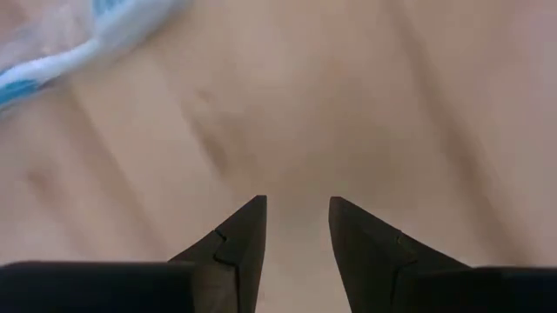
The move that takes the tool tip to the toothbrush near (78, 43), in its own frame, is 10 cm left, 6 cm up and 4 cm forward.
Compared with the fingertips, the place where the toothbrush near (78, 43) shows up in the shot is higher.
